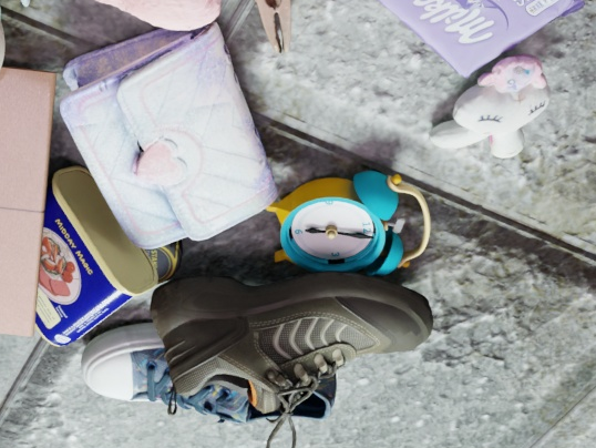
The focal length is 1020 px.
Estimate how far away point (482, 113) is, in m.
0.734
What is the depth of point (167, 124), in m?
0.733
